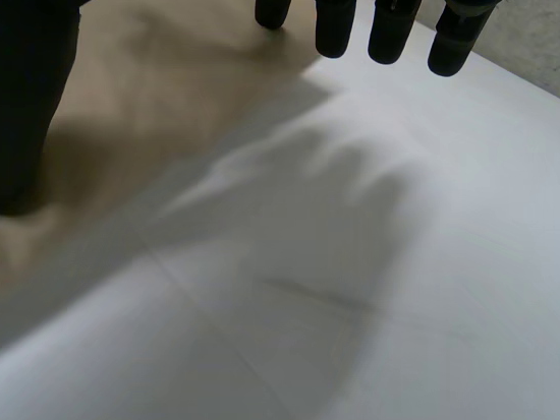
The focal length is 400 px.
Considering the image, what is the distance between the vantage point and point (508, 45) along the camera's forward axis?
0.51 m

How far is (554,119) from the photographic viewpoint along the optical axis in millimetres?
406

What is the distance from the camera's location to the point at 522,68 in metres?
0.51

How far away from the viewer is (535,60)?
49.7 cm

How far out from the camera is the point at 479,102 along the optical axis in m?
0.35

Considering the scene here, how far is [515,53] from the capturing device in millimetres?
507

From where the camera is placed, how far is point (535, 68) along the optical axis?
0.50 m

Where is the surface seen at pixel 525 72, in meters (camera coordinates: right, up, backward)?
(0.307, 0.172, -0.508)

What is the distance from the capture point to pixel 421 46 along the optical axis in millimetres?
441

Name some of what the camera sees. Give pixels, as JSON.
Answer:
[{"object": "shorts", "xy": [162, 59]}]
